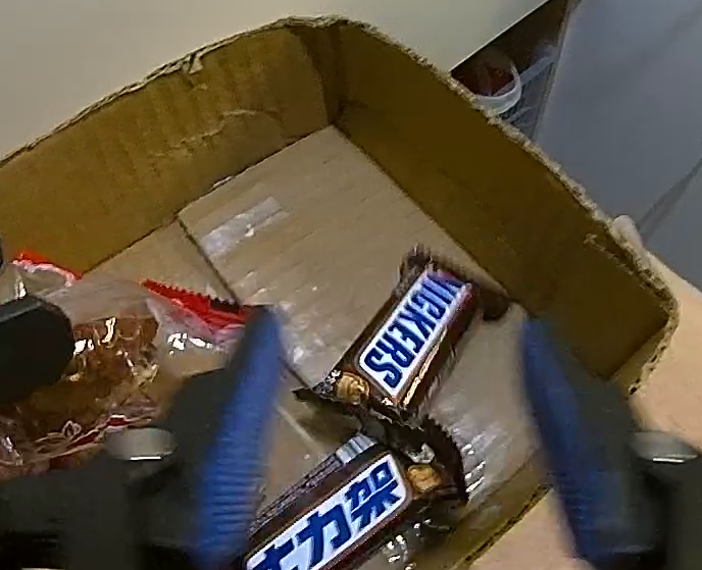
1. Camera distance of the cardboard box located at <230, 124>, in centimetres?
22.9
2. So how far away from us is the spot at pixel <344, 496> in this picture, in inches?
6.6
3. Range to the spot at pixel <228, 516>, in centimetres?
7.9
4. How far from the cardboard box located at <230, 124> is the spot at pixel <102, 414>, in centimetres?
12.1
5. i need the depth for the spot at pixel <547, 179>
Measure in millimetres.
174
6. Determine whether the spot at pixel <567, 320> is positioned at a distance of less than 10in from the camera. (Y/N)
Y.
